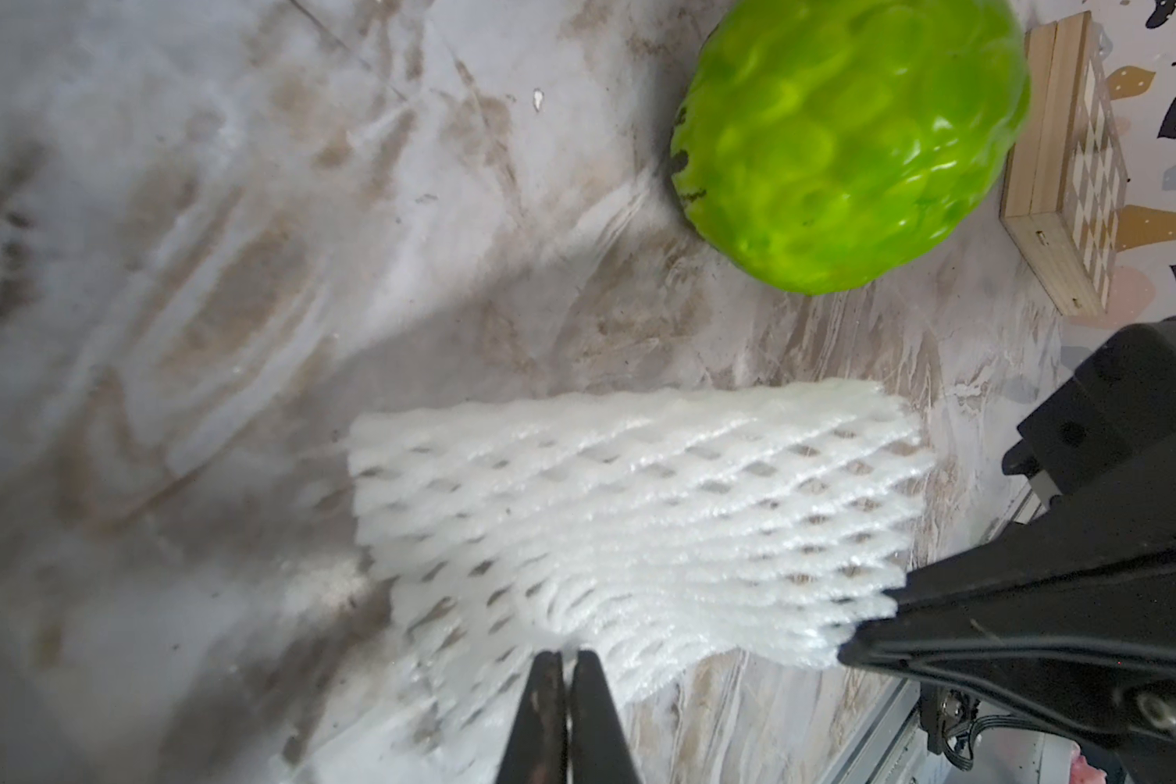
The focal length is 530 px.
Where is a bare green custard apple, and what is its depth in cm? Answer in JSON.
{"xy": [850, 112], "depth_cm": 10.3}
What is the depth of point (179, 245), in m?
0.080
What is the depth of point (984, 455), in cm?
36.5
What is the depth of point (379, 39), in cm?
9.6
